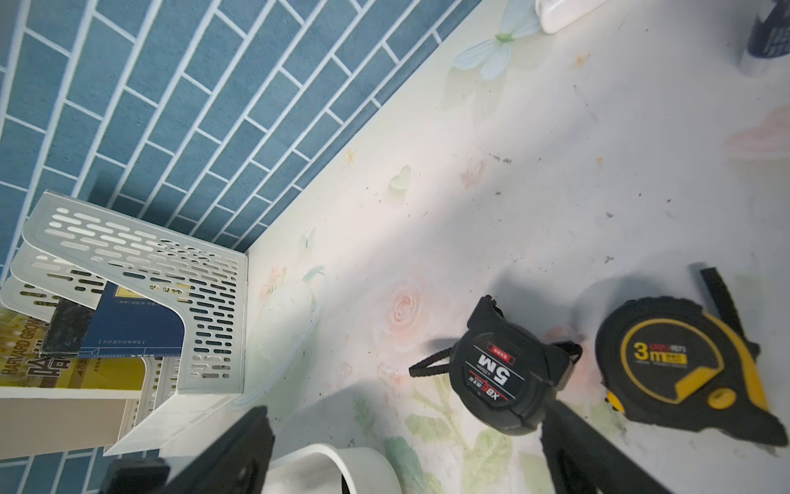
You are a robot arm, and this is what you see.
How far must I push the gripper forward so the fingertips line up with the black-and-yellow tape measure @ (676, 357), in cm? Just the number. 4.3
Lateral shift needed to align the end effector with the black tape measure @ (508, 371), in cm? 6.9 right
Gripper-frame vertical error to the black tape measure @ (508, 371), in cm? 5.3 down
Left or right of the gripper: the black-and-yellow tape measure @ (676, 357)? right
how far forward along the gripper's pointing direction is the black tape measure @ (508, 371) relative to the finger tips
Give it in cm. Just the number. 6.6
